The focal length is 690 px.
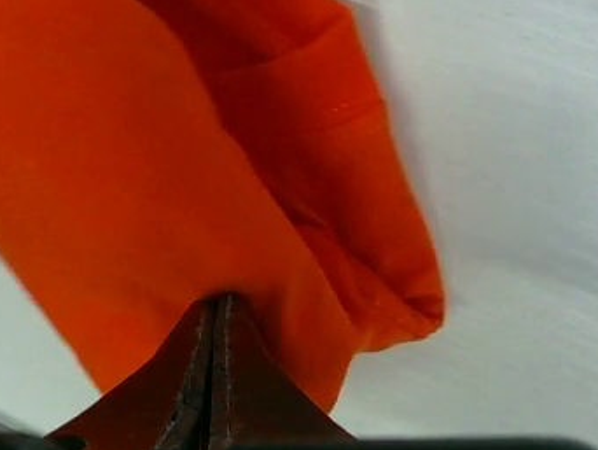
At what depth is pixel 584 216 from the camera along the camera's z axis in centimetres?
16.3

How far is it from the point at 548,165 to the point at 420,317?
47 millimetres

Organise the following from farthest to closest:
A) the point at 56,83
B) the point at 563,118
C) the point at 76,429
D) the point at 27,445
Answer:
the point at 563,118 > the point at 56,83 > the point at 76,429 > the point at 27,445

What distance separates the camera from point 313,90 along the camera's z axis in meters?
0.15

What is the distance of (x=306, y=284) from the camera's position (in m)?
0.14

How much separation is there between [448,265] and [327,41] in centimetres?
6.6

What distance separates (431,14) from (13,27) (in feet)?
0.28

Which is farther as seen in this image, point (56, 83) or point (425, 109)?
point (425, 109)

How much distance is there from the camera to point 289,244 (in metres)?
0.14

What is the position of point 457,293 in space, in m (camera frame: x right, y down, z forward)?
(0.041, 0.018, 0.183)

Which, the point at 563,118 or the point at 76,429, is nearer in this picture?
the point at 76,429

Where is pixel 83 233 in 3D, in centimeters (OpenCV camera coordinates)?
(-4.4, 0.2, 13.8)

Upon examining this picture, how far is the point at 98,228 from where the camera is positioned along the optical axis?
5.40 inches

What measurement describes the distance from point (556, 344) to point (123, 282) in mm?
111

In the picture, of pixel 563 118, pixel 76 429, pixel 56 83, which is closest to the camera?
pixel 76 429

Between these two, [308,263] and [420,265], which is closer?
[308,263]

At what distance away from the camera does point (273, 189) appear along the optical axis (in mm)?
167

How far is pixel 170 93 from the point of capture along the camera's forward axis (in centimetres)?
13.6

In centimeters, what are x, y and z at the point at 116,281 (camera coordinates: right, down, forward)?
(-3.8, 1.2, 14.2)

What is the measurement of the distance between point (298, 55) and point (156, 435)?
0.322 feet

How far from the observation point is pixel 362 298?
0.553ft

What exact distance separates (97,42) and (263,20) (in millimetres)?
39

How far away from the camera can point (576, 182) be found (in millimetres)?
160
